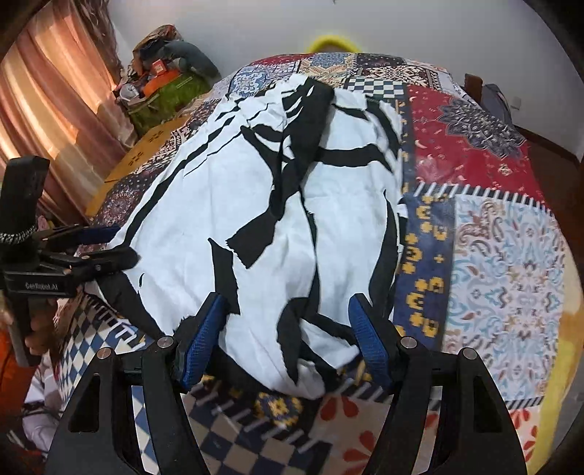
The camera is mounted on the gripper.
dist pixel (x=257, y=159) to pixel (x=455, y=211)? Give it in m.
0.16 meters.

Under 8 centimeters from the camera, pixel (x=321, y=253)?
No.

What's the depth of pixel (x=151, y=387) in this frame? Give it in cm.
5 centimeters.

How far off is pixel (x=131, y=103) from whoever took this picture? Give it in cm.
118 centimeters.

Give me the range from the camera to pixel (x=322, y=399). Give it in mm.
100 millimeters.

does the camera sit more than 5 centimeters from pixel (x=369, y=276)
Yes.

